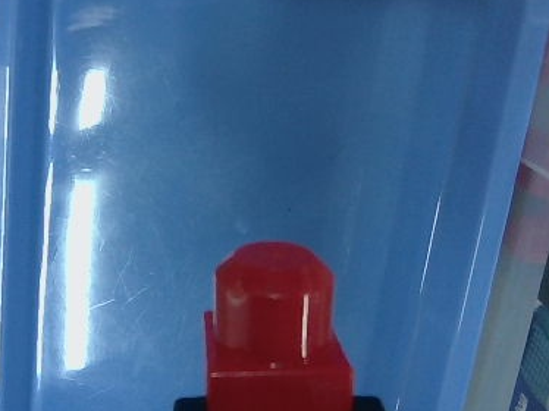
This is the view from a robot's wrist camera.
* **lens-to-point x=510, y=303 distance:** 363 mm.
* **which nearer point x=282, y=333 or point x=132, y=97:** Point x=282, y=333.
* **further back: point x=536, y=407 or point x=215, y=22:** Point x=215, y=22.
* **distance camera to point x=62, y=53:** 332 mm.
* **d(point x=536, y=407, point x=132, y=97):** 232 mm.
